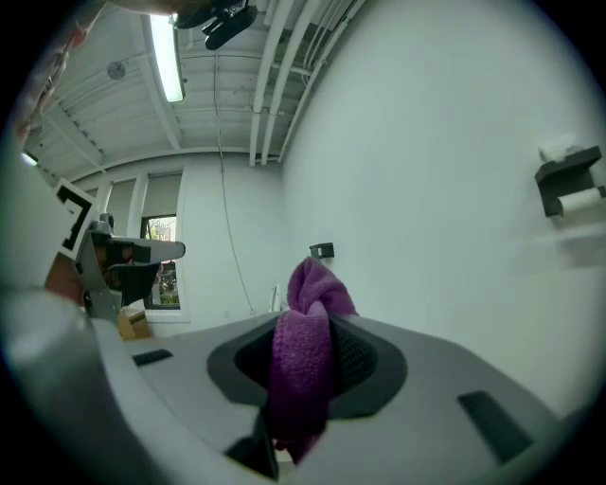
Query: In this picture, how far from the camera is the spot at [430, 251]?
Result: 382 mm
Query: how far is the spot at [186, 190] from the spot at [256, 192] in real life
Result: 1038 mm
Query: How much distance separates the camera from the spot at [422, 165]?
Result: 373 mm
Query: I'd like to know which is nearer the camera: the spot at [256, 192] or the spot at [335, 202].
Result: The spot at [335, 202]
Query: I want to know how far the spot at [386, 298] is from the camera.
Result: 547 mm
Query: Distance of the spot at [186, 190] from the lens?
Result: 1615 mm
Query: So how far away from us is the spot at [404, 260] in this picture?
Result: 473 mm
